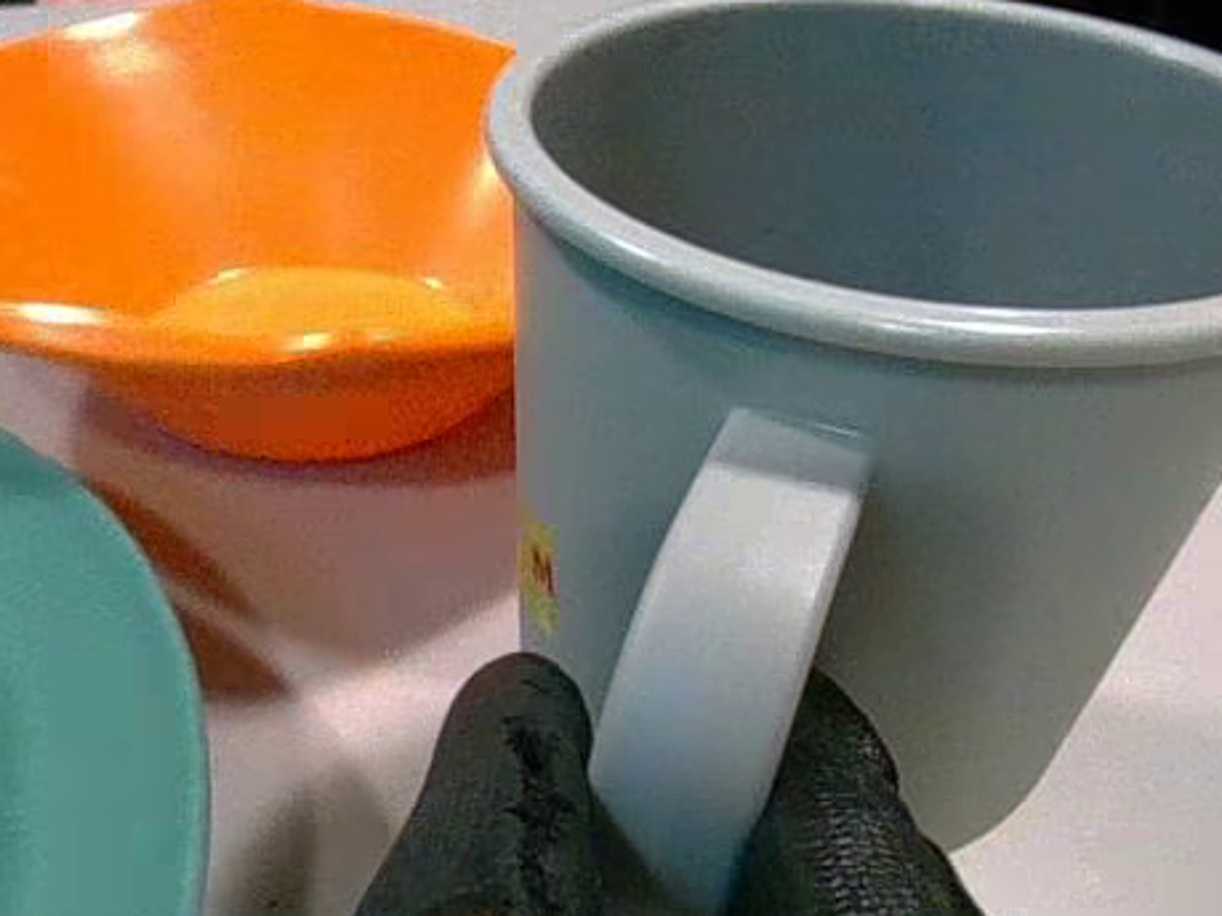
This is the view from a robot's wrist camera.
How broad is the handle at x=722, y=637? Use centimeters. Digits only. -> 1.2
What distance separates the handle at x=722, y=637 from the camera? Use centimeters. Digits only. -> 6.7
